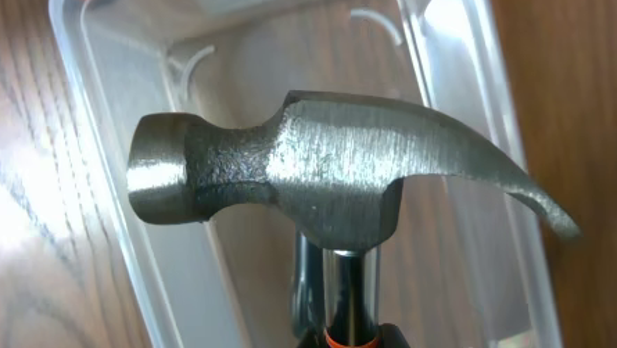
Query: Give the depth of the point at (323, 82) relative to the camera. In metres, please.
Result: Approx. 0.299 metres
Query: Find the depth of the point at (211, 322). In metres, please.
Result: Approx. 0.311 metres
Query: Estimate depth: the point at (573, 78). In metres, please.
Result: Approx. 0.294 metres
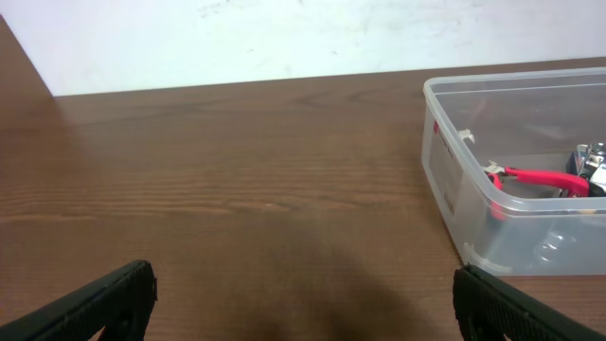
Query: Give the depth of the point at (354, 254) relative to the camera. In metres, please.
Result: Approx. 0.281 metres
Query: Find the depth of the point at (418, 164). In metres, please.
Result: Approx. 0.373 metres
Query: Estimate depth: the point at (85, 280). In metres, please.
Result: Approx. 0.282 metres
